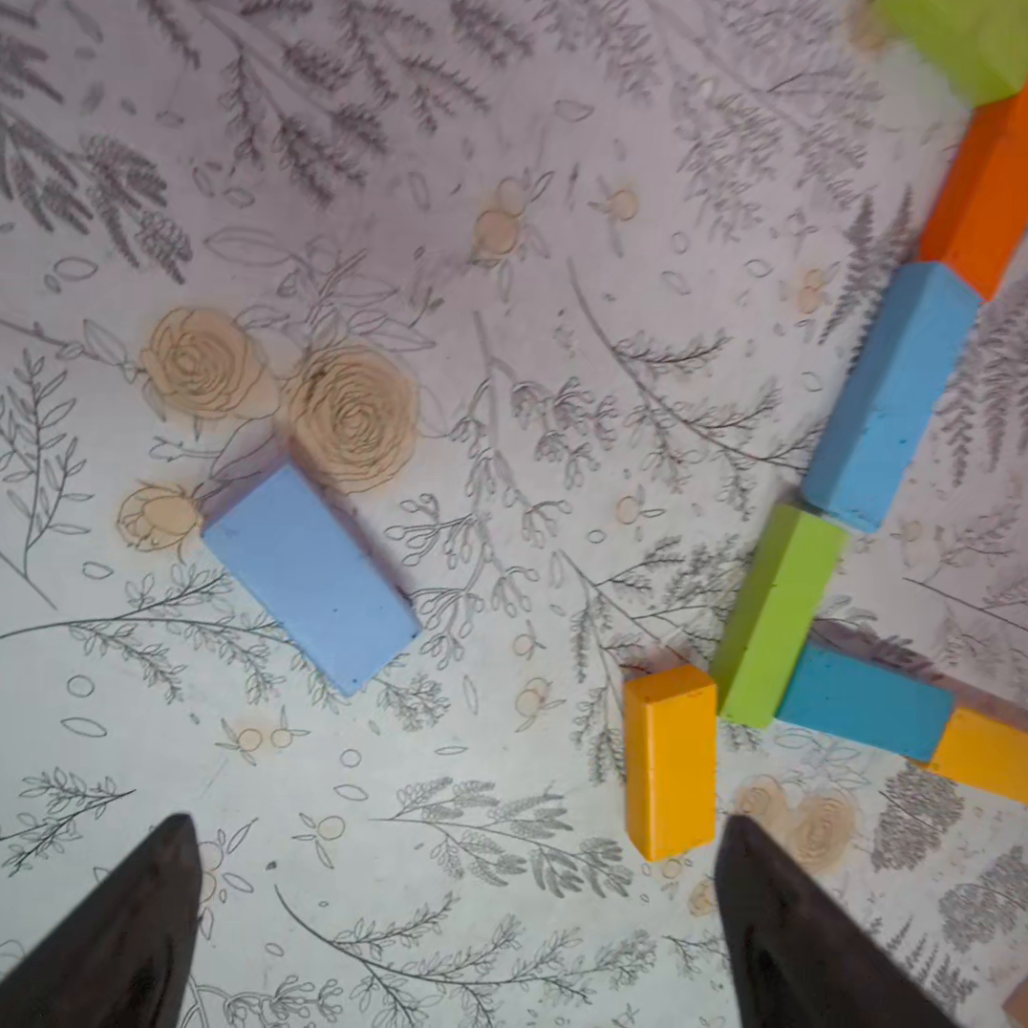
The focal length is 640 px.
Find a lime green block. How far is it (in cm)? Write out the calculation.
Position in the image: (803, 544)
Endpoints: (731, 720), (813, 514)
Apparent size = sqrt((813 - 731)^2 + (720 - 514)^2) = 222 px
True size: about 7.5 cm
Depth = focal length * true size / apparent size = 640 * 7.5 / 222 = 21.6 cm
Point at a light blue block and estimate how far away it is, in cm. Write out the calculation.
Position in the image: (847, 699)
Endpoints: (853, 741), (882, 667)
Apparent size = sqrt((882 - 853)^2 + (741 - 667)^2) = 79 px
True size: about 2.9 cm
Depth = focal length * true size / apparent size = 640 * 2.9 / 79 = 23.5 cm
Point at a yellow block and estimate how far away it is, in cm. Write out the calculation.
Position in the image: (670, 703)
Endpoints: (670, 671), (674, 855)
Apparent size = sqrt((674 - 670)^2 + (855 - 671)^2) = 184 px
True size: about 6.2 cm
Depth = focal length * true size / apparent size = 640 * 6.2 / 184 = 21.6 cm
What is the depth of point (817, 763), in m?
0.266
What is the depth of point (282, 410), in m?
0.174
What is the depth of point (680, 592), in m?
0.228
